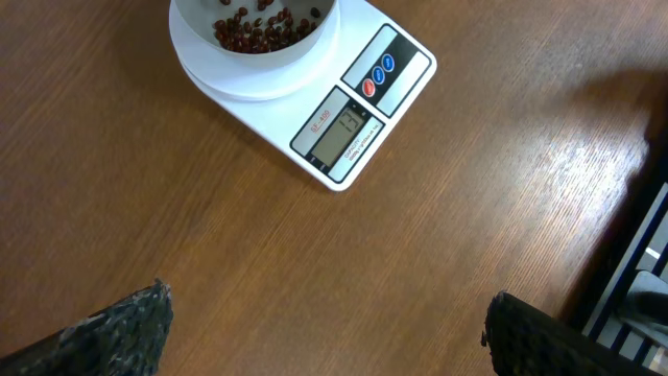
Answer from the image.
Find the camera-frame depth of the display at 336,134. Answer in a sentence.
It's about 11.5 in away.
